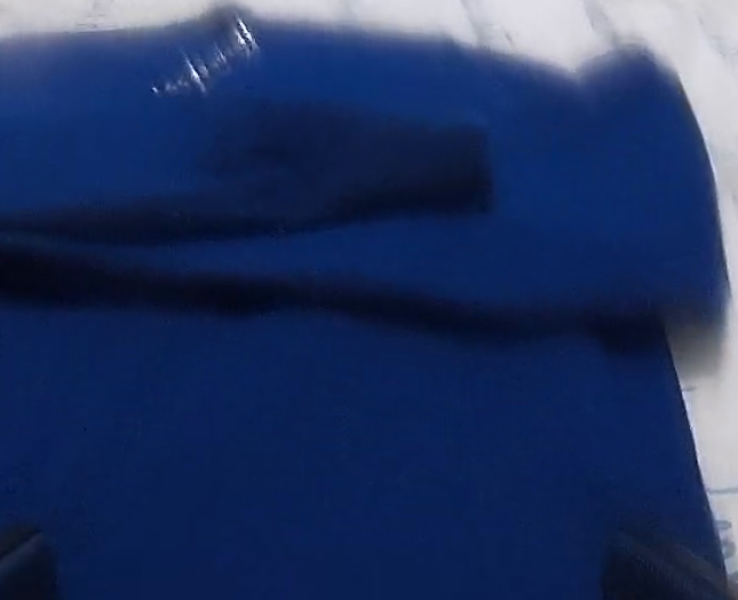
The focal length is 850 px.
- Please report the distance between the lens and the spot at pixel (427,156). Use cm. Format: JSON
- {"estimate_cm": 24.0}
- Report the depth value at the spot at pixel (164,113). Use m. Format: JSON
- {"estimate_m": 0.279}
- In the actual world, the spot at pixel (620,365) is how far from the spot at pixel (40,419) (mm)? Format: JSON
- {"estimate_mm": 129}
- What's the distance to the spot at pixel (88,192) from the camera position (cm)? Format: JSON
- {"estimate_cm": 22.6}
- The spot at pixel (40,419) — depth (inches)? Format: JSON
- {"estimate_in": 6.7}
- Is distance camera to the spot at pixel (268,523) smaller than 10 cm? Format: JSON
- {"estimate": false}
